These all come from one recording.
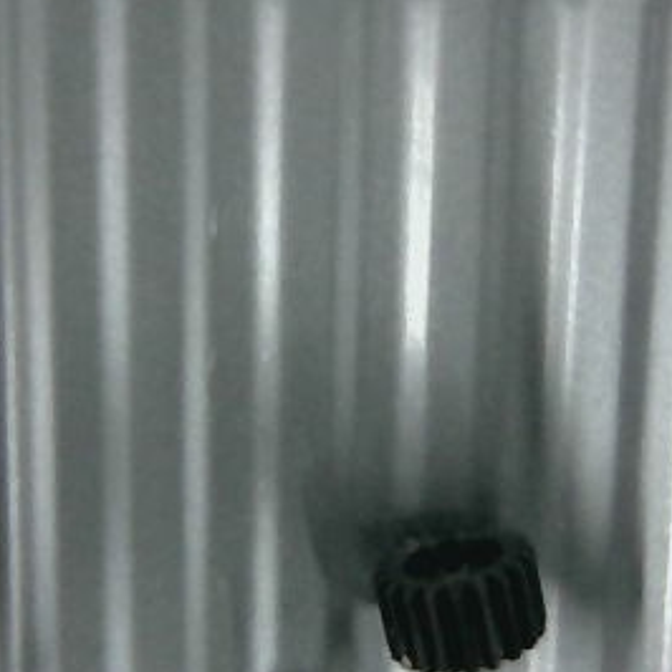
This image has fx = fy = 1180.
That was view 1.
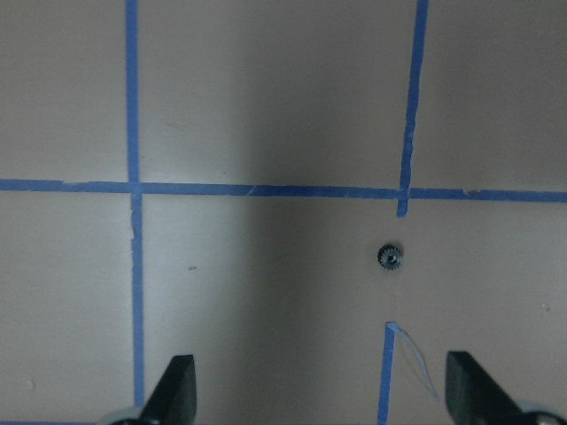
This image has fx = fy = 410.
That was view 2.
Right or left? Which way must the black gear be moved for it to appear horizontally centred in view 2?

left

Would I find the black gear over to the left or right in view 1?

right

